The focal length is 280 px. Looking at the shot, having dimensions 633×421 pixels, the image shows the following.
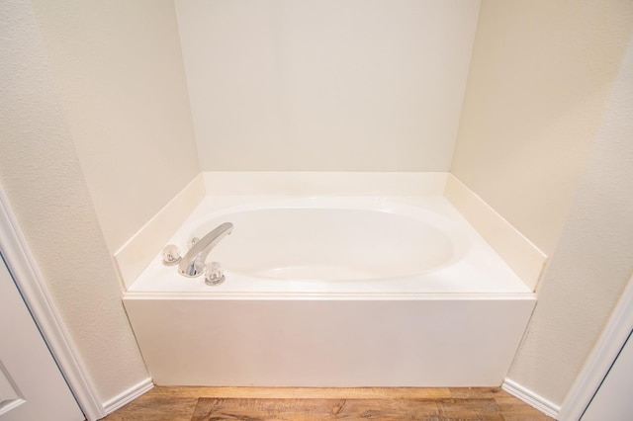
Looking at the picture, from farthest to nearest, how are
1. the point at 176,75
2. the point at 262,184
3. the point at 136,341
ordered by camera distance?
the point at 262,184 > the point at 176,75 > the point at 136,341

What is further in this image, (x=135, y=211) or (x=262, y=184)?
(x=262, y=184)

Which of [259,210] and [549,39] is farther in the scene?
[259,210]

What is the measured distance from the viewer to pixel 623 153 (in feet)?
2.37

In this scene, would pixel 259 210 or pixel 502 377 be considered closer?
pixel 502 377

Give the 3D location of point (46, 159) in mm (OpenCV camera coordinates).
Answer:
(-711, -134, 728)

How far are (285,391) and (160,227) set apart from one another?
34.0 inches

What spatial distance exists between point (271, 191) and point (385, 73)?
3.02 feet

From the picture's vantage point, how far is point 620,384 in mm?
867

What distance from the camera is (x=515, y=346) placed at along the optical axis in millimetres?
1044

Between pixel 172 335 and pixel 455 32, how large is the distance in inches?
73.2

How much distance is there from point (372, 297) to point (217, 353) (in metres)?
0.63

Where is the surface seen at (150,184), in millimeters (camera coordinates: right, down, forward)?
(-682, -108, 1135)

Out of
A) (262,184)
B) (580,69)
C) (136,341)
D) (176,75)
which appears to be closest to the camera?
(580,69)

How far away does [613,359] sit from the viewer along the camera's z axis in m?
0.86

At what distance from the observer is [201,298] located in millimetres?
958

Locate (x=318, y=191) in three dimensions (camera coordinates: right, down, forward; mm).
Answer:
(15, -120, 1717)

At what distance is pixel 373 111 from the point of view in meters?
1.53

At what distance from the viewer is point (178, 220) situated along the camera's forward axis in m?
1.37

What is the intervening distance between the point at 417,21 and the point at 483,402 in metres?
1.71

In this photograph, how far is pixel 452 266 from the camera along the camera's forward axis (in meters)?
1.10

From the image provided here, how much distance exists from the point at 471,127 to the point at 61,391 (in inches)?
79.1

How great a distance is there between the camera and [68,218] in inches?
31.4
